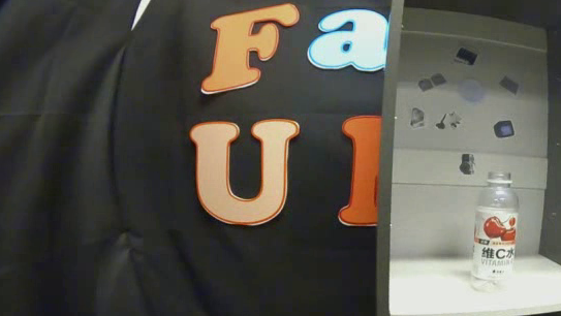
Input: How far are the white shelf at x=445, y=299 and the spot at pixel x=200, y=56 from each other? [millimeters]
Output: Estimated: 1000 millimeters.
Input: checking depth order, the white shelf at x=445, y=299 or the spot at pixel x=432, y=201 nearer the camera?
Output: The white shelf at x=445, y=299 sits closer.
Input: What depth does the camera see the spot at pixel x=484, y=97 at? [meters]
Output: About 0.599 meters.
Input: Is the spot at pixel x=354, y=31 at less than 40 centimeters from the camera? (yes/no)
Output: no
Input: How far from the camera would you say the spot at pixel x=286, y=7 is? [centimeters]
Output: The spot at pixel x=286, y=7 sits about 96.3 centimeters away.
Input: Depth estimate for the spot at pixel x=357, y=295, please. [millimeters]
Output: 805 millimeters.
